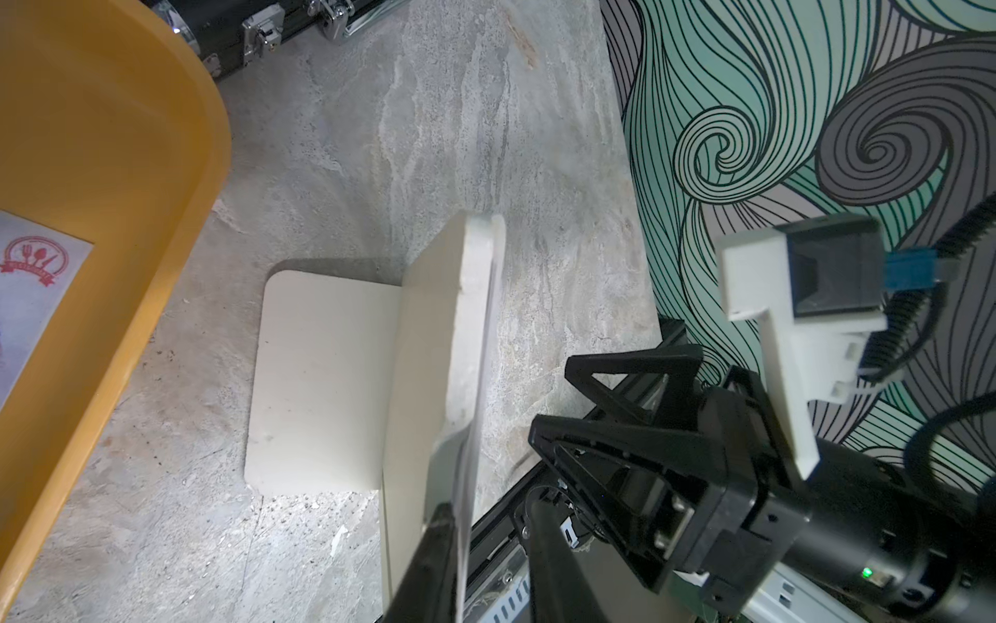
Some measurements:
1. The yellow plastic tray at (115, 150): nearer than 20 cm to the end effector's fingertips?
no
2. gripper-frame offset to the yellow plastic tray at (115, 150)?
left: 21.2 cm, up: 7.9 cm, forward: 15.4 cm
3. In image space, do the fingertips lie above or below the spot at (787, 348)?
below
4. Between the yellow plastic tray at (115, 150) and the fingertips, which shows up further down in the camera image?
the fingertips
